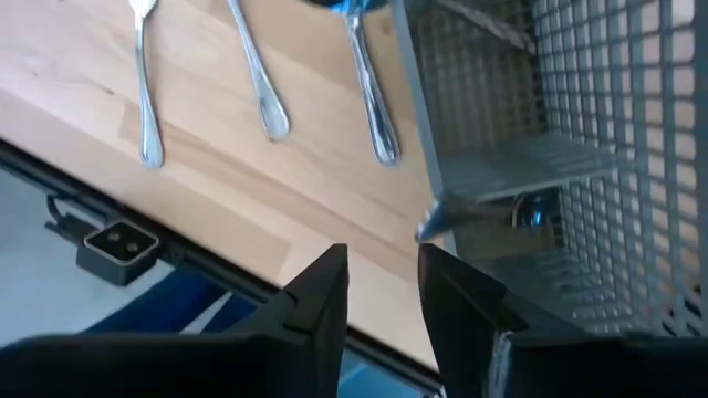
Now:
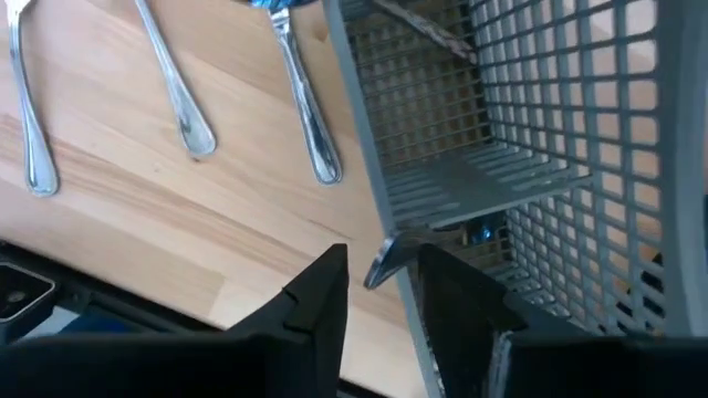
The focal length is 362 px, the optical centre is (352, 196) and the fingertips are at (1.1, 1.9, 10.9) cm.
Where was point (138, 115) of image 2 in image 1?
[228, 101]
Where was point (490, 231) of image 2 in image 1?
[541, 216]
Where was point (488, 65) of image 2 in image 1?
[546, 55]
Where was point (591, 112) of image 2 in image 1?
[638, 98]
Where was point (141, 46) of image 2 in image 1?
[232, 41]
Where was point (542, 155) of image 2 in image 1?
[594, 141]
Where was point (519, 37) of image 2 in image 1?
[575, 27]
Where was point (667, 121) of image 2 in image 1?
[702, 106]
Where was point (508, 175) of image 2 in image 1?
[556, 158]
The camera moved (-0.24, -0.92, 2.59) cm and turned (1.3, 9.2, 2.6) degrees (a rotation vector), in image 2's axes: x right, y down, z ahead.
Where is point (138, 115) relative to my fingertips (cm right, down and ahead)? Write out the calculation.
In image 1: (228, 101)
Lens distortion: small
Corrected for the turn = (228, 101) rotated by (-1.3, -9.2, -2.6) degrees = (155, 111)
Disparity in x = 155 - 138 = 17 px
Pixels from centre = 155 - 352 = -197 px
Depth = (focal length × move right - pixels from centre × move ahead) / disparity = (362 × (-0.24) - (-197) × 2.59) / 17 = (-86.88 - (-510.23)) / 17 = 423.35 / 17 = 24.9 cm
Right of the camera ≈ -14.8 cm
Down from the camera ≈ -5.7 cm
From the fingertips = (right, down, depth) - fingertips = (-14.8, -5.7, 24.9) - (1.1, 1.9, 10.9) = (-15.9, -7.6, 14.0) cm
Would the fingertips close on that exact spot? no
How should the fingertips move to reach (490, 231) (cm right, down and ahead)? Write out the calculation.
In image 1: (541, 216)
Lens distortion: small
Corrected for the turn = (541, 216) rotated by (-1.3, -9.2, -2.6) degrees = (473, 216)
Disparity in x = 473 - 490 = -17 px
Pixels from centre = 473 - 352 = 121 px
Depth = (focal length × move right - pixels from centre × move ahead) / disparity = (362 × (-0.24) - 121 × 2.59) / (-17) = (-86.88 - 313.39) / (-17) = -400.27 / (-17) = 23.5 cm
Right of the camera = (x - centre x) × depth / focal length = (490 - 352) × 23.5 / 362 = 9.0 cm
Down from the camera = (y - centre y) × depth / focal length = (231 - 196) × 23.5 / 362 = 2.3 cm
From the fingertips = (right, down, depth) - fingertips = (9.0, 2.3, 23.5) - (1.1, 1.9, 10.9) = (7.9, 0.4, 12.6) cm
Would the fingertips close on that exact spot? no
